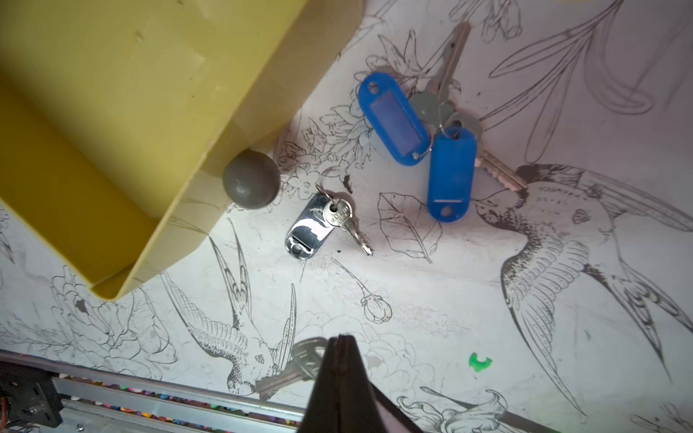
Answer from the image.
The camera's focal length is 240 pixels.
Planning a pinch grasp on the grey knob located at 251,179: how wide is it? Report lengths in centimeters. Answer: 2.7
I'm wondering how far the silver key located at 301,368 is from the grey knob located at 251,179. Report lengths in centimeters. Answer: 15.5
